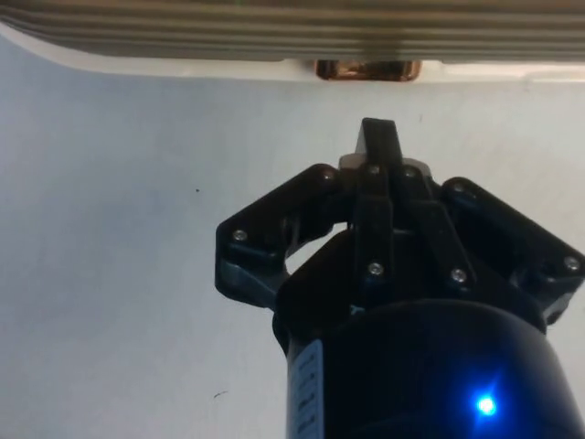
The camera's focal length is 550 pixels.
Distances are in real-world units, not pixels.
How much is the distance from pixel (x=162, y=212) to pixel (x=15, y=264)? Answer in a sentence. It comes to 0.132 metres.
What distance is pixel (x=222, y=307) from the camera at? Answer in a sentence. It's about 0.483 metres away.
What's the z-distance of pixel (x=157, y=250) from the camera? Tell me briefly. Roughly 0.452 metres.
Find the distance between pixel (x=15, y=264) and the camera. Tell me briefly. Roughly 0.456 metres.
